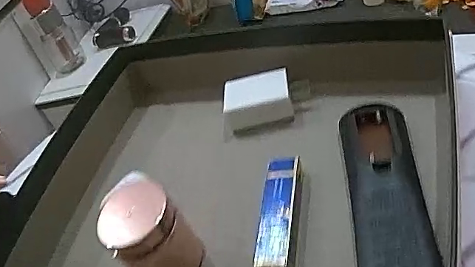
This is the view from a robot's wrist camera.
Would a line sliding down from the top of the photo reach the pink jar @ (144,230) before the white block @ (255,100)?
Answer:
No.
A puck slides from the pink jar @ (144,230) horizontally toward the right border of the image. Will it go over the image's central vertical line?
Answer:
Yes.
If the gripper were lined up over the white block @ (255,100) but meant to reach the pink jar @ (144,230), which way should it shift in the image, left or right?
Answer:
Left.
